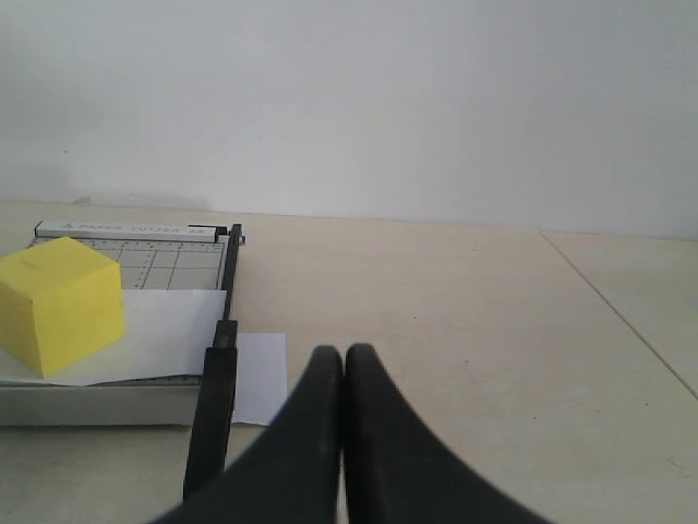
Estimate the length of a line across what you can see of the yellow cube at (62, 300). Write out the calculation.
Actual size: about 9.4 cm
Opposite edges: (62, 237), (62, 369)
Size in the image = 369 - 237 = 132 px
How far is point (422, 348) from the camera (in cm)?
47.6
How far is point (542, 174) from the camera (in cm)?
69.4
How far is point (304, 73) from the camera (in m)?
0.611
